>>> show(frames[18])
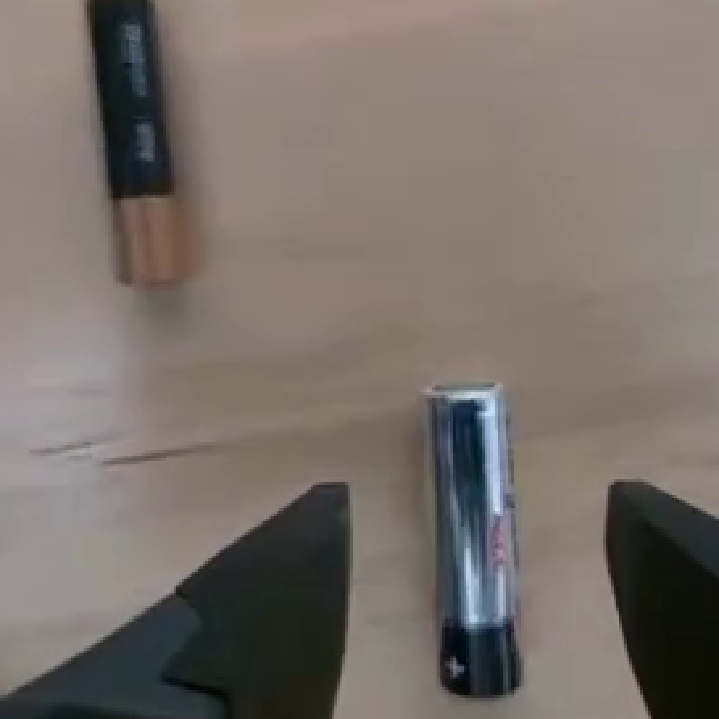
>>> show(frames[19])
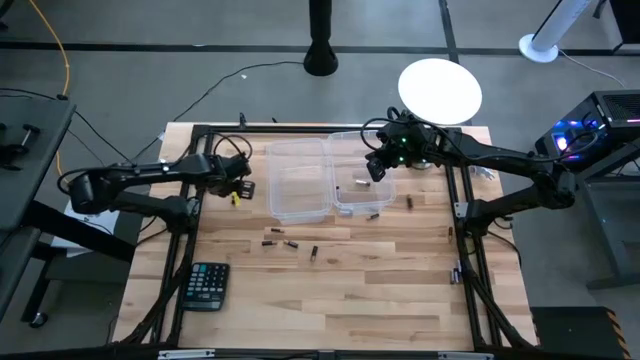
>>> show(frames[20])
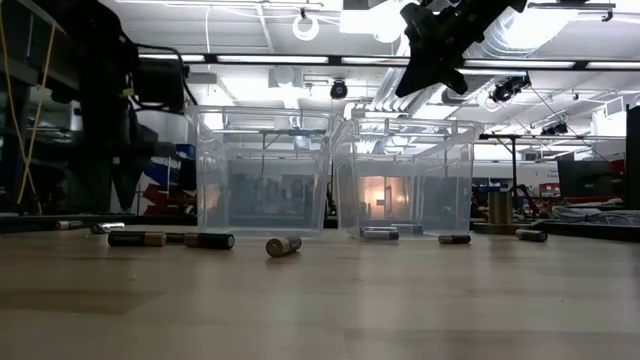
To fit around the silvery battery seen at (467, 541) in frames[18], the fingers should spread 0.012 m.
